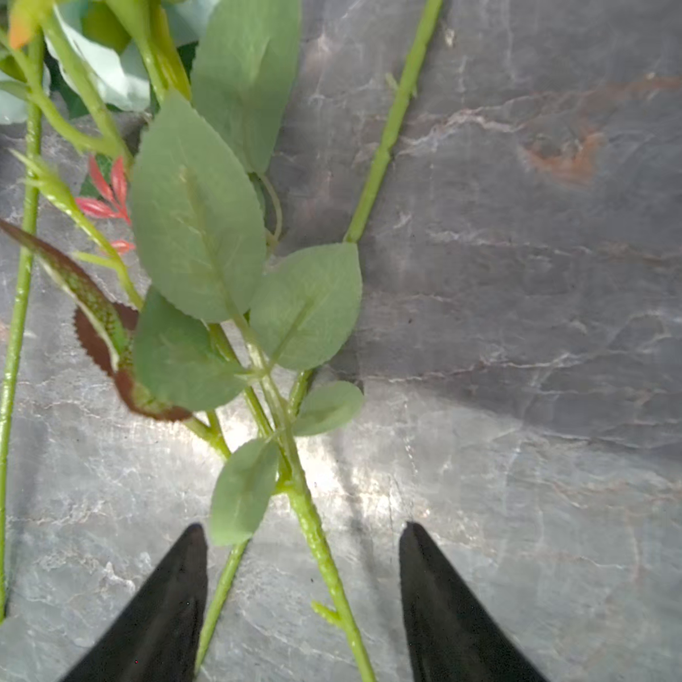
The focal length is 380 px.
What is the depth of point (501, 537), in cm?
13.1
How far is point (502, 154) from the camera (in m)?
0.11
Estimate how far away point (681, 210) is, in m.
0.10
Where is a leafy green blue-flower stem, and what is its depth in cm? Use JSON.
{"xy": [33, 133], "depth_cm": 15.0}
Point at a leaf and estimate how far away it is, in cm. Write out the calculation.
Location: (249, 46)
Edges: (195, 61), (289, 90)
Span in the image = sqrt((289 - 195)^2 + (90 - 61)^2) = 98 px
True span ≈ 3.0 cm
Distance = focal length * true span / span in the image = 380 * 3.0 / 98 = 11.6 cm
